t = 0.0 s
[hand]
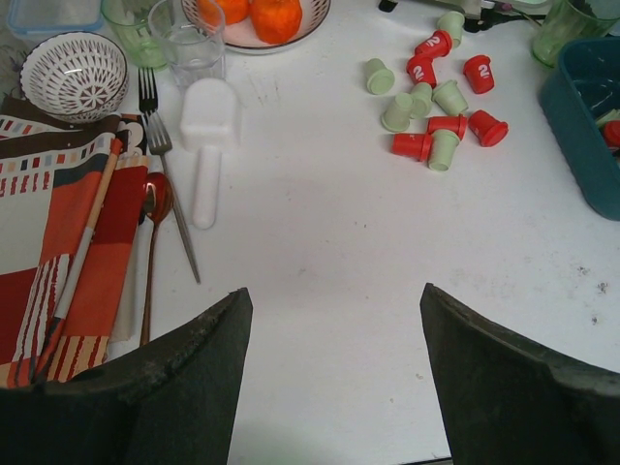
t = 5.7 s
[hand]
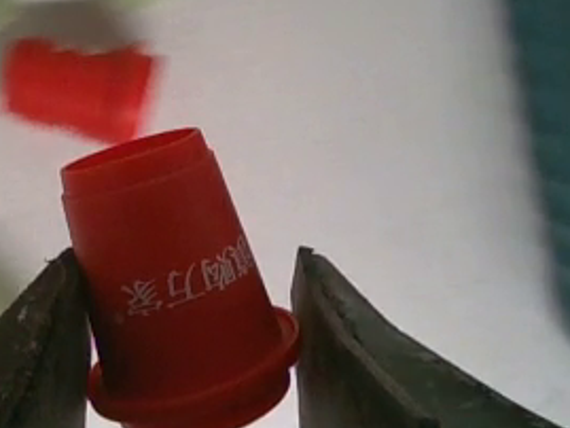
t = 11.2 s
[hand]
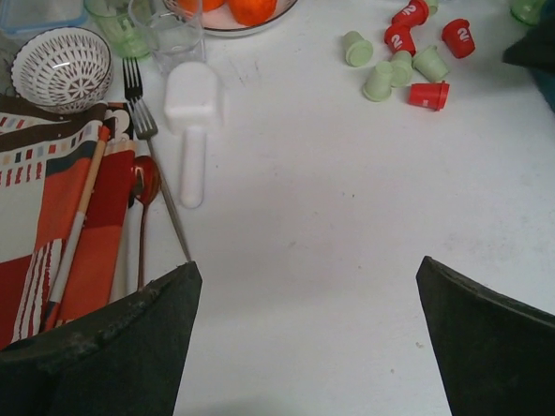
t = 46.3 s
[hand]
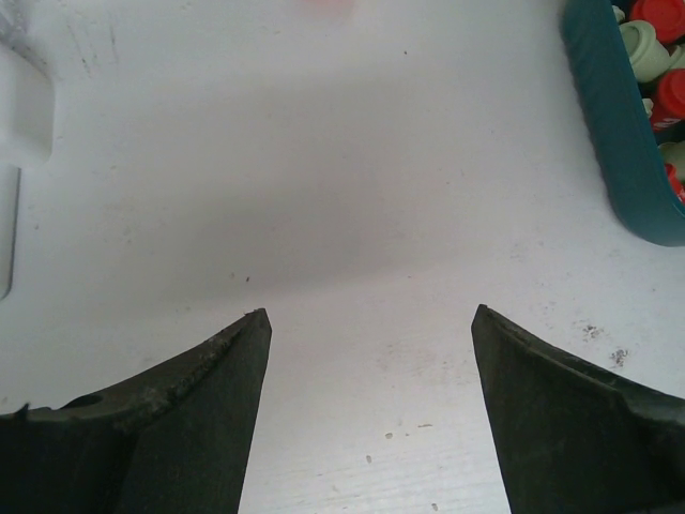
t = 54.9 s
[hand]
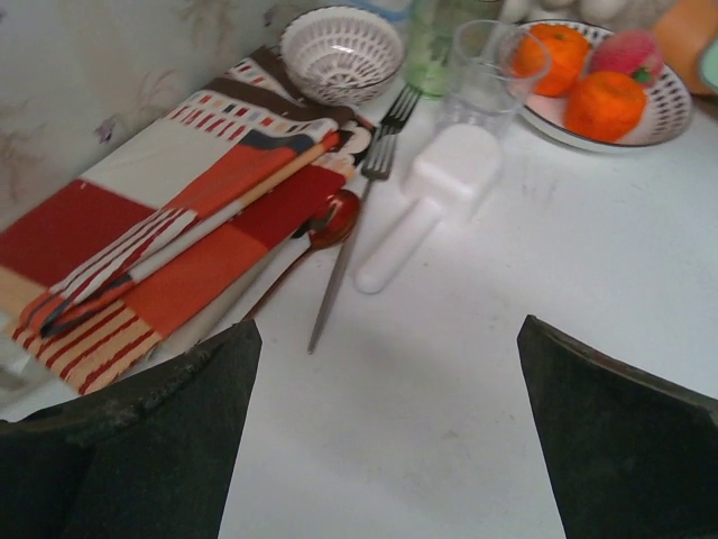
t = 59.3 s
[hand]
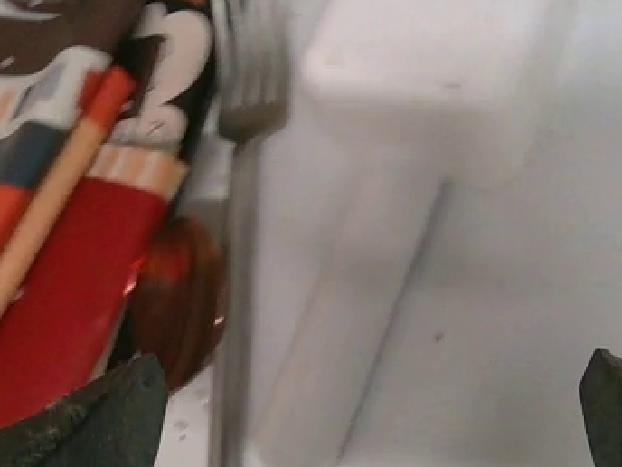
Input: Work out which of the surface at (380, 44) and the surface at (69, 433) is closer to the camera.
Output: surface at (69, 433)
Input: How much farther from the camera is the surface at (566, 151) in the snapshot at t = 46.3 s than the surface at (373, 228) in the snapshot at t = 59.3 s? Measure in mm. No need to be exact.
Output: 113
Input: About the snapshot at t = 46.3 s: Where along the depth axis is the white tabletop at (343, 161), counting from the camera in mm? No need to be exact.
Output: 320
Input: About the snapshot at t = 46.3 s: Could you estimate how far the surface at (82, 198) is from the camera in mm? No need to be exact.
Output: 311
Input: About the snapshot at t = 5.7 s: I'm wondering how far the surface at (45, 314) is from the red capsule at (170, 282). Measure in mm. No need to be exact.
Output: 19
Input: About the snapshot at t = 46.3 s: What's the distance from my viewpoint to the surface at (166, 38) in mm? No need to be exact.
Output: 336
